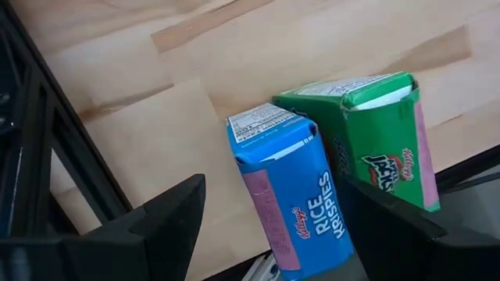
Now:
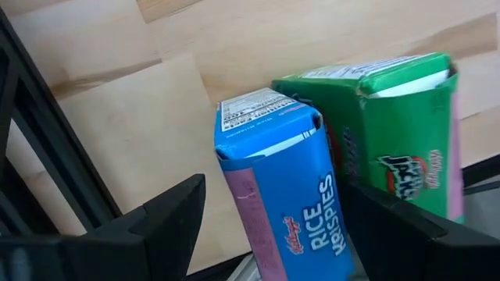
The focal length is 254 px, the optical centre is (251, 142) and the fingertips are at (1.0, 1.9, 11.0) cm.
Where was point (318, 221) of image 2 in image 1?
[320, 210]
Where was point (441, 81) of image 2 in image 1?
[406, 94]
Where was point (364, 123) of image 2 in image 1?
[348, 131]
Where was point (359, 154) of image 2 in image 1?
[347, 155]
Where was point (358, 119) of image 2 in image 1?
[343, 128]
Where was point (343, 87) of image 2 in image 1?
[330, 103]
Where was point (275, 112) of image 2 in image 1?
[279, 125]
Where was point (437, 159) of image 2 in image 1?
[409, 156]
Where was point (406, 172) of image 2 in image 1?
[385, 167]
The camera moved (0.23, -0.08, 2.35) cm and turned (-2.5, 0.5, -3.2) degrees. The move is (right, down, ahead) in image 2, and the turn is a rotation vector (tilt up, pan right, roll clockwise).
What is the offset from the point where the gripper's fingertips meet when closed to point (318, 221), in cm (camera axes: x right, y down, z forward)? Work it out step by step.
Match in image 1: (320, 210)
Lens distortion: small
Corrected for the turn = (320, 210) rotated by (2.5, -0.5, 3.2) degrees = (313, 202)
Disparity in y = 202 - 221 = -19 px
Pixels from centre = 202 - 142 = 60 px
Depth = (focal length * move down - pixels from centre * move ahead) / disparity = (254 * (-0.08) - 60 * 2.35) / (-19) = (-20.32 - 141) / (-19) = -161.32 / (-19) = 8.5 cm
Right of the camera = (x - centre x) * depth / focal length = (318 - 251) * 8.5 / 254 = 2.2 cm
Down from the camera = (y - centre y) * depth / focal length = (221 - 142) * 8.5 / 254 = 2.6 cm
Offset = (right, down, depth) - fingertips = (2.2, 2.6, 8.5) - (1.0, 1.9, 11.0) = (1.2, 0.7, -2.5) cm
Would the fingertips close on that exact spot? maybe
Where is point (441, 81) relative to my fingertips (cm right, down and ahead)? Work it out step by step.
Match in image 1: (406, 94)
Lens distortion: small
Corrected for the turn = (406, 94) rotated by (2.5, -0.5, 3.2) degrees = (407, 91)
Disparity in x = 407 - 441 = -34 px
Pixels from centre = 407 - 251 = 156 px
Depth = (focal length * move right - pixels from centre * move ahead) / disparity = (254 * 0.23 - 156 * 2.35) / (-34) = (58.42 - 366.6) / (-34) = -308.18 / (-34) = 9.1 cm
Right of the camera = (x - centre x) * depth / focal length = (441 - 251) * 9.1 / 254 = 6.8 cm
Down from the camera = (y - centre y) * depth / focal length = (81 - 142) * 9.1 / 254 = -2.2 cm
Offset = (right, down, depth) - fingertips = (6.8, -2.2, 9.1) - (1.0, 1.9, 11.0) = (5.8, -4.1, -1.9) cm
Would the fingertips close on that exact spot? no
